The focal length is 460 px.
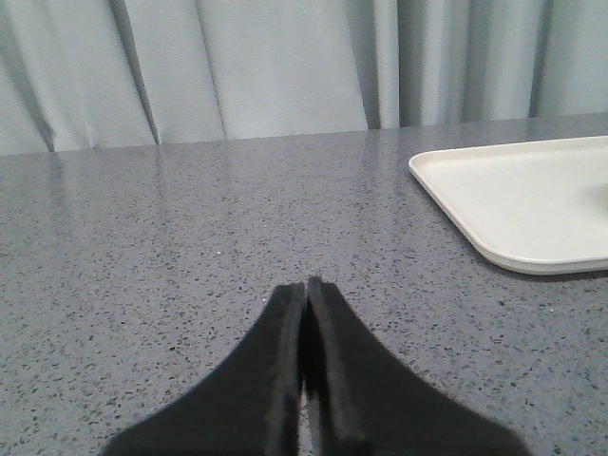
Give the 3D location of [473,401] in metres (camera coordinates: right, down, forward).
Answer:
(0.070, 0.080, 0.194)

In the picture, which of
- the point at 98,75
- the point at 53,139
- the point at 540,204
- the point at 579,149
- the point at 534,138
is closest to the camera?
the point at 540,204

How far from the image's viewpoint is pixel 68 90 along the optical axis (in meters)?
0.57

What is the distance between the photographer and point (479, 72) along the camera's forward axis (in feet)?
1.97

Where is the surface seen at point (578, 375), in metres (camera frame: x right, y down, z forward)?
(0.118, 0.073, 0.202)

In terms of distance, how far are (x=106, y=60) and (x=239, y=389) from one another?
569 mm

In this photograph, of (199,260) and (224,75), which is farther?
(224,75)

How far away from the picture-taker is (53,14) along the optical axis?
1.724 ft

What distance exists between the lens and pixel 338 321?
0.10 m

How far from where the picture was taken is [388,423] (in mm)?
60

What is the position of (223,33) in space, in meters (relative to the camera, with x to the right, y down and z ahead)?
(-0.096, -0.204, 0.552)

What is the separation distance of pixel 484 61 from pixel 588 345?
458mm

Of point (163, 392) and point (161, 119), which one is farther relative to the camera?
point (161, 119)

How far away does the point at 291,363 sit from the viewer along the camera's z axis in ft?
0.28

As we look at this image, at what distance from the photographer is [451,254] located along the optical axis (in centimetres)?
30.3

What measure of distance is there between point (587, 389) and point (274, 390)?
0.597 feet

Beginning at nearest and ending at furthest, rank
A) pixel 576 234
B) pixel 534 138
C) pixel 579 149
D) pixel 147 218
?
pixel 576 234 < pixel 147 218 < pixel 579 149 < pixel 534 138

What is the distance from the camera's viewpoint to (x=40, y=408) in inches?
8.12

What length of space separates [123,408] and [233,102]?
443 mm

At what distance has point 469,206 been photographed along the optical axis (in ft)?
1.20

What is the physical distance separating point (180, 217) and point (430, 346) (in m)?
0.24

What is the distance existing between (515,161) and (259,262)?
11.17 inches

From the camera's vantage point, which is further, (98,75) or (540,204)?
(98,75)
